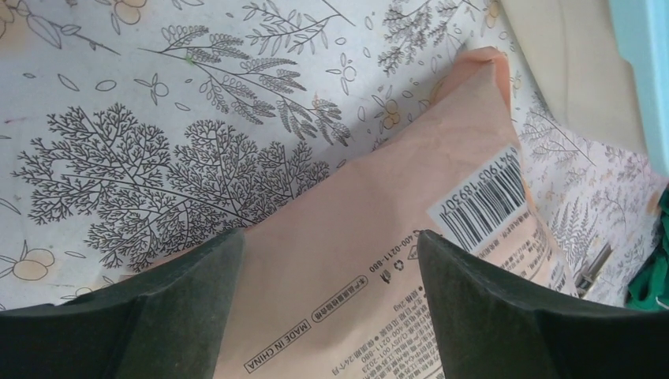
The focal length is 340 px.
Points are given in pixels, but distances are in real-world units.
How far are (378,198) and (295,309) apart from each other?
6.1 centimetres

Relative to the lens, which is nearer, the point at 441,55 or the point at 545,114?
the point at 441,55

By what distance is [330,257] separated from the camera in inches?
5.87

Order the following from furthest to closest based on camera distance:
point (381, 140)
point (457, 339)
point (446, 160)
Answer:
1. point (381, 140)
2. point (446, 160)
3. point (457, 339)

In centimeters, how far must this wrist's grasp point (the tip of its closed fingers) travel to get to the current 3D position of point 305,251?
1.3

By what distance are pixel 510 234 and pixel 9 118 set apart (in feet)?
0.721

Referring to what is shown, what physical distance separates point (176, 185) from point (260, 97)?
0.059 m

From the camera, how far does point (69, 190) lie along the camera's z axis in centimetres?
13.9

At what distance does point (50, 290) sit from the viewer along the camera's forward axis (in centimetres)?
14.6

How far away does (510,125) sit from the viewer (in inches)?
7.38

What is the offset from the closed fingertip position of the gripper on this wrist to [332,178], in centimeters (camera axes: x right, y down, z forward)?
(0.0, -2.6, 1.2)

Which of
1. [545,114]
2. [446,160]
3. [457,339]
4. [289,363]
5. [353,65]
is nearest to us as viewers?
[457,339]

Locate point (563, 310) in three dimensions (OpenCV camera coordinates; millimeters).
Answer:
(42, 22, 63)

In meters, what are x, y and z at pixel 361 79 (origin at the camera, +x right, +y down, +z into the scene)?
(0.015, -0.065, 0.195)

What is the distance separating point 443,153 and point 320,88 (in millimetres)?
74

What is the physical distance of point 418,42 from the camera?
0.208 metres

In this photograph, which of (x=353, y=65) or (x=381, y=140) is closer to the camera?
(x=353, y=65)

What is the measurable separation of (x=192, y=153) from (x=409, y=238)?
10.9cm

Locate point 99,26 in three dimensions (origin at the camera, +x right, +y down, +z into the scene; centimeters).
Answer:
(-9.1, -6.4, 13.0)

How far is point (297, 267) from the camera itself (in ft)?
0.483

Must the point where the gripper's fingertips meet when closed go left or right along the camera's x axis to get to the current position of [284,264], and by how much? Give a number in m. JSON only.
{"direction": "left", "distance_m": 0.020}

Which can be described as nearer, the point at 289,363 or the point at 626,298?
the point at 289,363

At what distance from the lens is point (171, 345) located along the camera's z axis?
8.6cm

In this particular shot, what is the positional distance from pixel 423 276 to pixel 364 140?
0.312ft

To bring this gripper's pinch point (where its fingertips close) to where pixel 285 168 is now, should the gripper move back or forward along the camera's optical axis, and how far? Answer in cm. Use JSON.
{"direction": "forward", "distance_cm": 3.7}

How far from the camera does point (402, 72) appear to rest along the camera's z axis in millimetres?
208

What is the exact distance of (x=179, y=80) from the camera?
0.487ft
